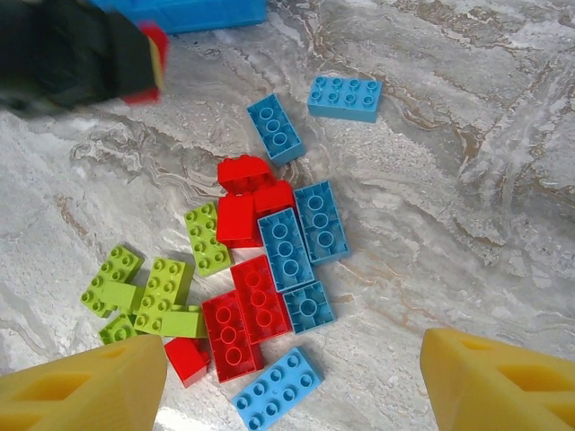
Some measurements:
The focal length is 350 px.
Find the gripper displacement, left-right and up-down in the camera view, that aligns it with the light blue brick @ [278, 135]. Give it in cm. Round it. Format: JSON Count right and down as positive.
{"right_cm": -1, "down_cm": 0}

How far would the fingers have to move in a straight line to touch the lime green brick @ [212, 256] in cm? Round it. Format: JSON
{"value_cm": 23}

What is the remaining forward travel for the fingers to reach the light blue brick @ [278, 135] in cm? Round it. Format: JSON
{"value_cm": 25}

